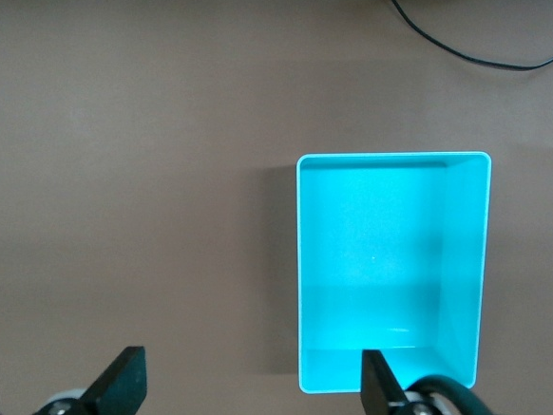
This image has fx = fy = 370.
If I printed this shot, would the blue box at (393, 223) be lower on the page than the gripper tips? No.
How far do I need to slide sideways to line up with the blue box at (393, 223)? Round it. 19 cm right or so.
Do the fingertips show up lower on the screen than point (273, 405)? No.
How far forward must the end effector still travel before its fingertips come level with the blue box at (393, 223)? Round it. About 40 cm along the axis.
